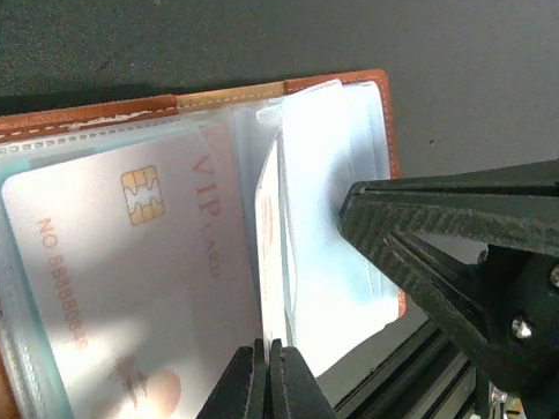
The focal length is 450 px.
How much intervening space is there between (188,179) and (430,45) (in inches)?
6.32

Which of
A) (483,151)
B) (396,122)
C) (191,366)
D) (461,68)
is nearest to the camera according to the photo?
(191,366)

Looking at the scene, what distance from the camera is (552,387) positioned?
0.435ft

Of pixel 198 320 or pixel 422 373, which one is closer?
pixel 198 320

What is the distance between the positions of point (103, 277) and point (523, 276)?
12.2 centimetres

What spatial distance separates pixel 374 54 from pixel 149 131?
113mm

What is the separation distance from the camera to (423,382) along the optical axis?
25.3 cm

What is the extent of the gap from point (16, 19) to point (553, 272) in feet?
0.47

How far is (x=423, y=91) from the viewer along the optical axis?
0.21 meters

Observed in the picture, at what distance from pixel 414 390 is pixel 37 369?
21.2 centimetres

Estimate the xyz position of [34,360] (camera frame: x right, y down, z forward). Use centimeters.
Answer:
(-4.7, 2.9, 8.4)

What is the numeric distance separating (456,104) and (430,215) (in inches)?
5.30

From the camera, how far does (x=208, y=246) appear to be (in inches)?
4.31

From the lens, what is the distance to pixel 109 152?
0.09 metres

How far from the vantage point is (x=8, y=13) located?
0.08 meters

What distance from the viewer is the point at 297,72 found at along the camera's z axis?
145mm

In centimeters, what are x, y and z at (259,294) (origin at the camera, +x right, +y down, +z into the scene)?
(-0.6, 2.3, 12.4)

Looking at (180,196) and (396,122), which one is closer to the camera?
(180,196)

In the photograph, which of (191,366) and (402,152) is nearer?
(191,366)

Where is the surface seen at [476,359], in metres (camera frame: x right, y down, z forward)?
(0.062, 0.048, 0.145)

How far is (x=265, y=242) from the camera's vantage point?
4.73 inches

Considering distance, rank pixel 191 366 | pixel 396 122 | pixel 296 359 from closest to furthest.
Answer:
pixel 296 359 → pixel 191 366 → pixel 396 122

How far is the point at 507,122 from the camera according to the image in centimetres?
31.7
